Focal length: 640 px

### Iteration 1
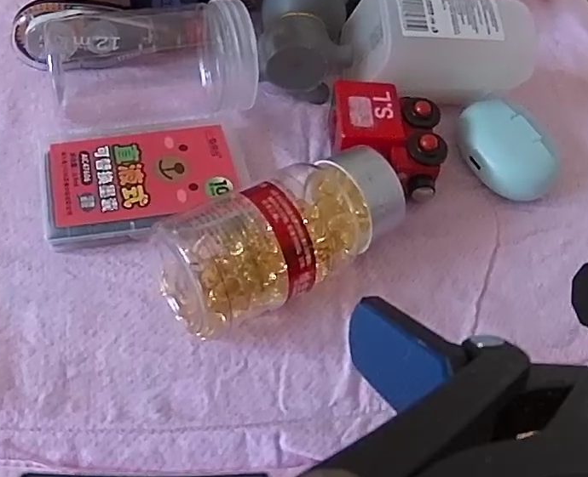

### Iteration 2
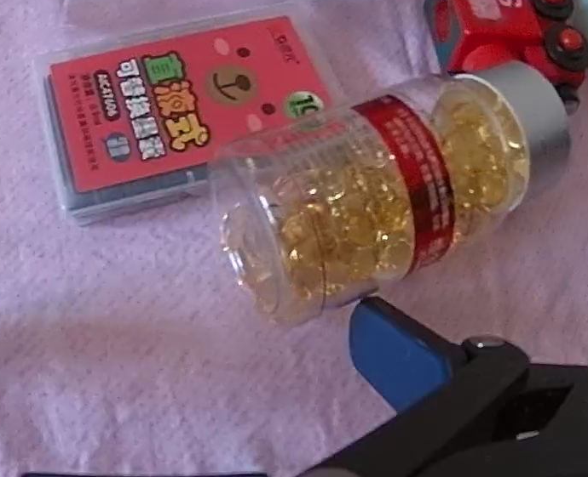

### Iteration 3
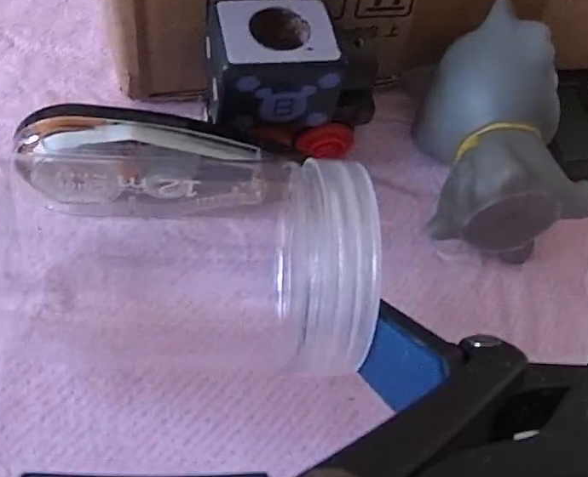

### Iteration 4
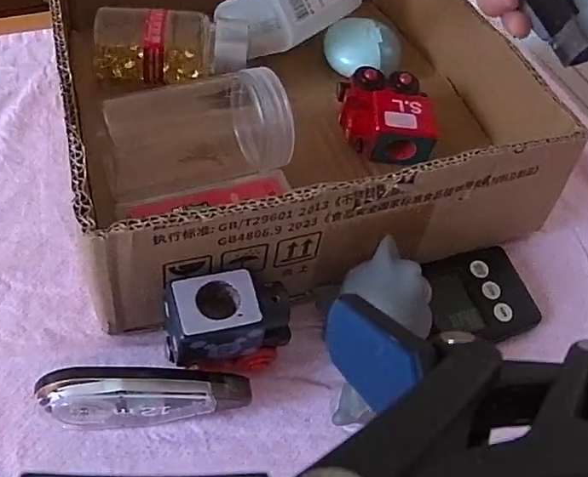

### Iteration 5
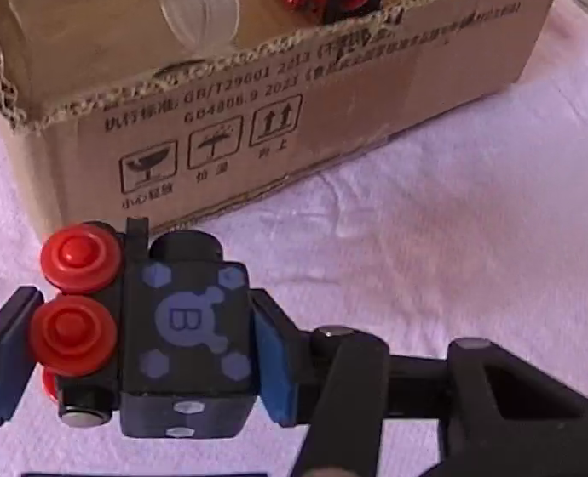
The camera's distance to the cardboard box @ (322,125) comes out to 9.3 inches.
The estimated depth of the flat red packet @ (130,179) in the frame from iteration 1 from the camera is 9.9 inches.
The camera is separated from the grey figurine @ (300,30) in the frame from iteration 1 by 11.0 inches.
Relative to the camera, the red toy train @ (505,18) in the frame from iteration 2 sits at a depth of 7.3 inches.
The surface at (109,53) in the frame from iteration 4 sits 13.3 inches from the camera.
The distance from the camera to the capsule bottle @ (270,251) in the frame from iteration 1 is 8.3 inches.
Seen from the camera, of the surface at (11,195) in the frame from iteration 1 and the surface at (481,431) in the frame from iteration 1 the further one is the surface at (11,195) in the frame from iteration 1.
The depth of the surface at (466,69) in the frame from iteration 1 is 11.1 inches.
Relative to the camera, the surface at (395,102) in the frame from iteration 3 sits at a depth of 8.8 inches.
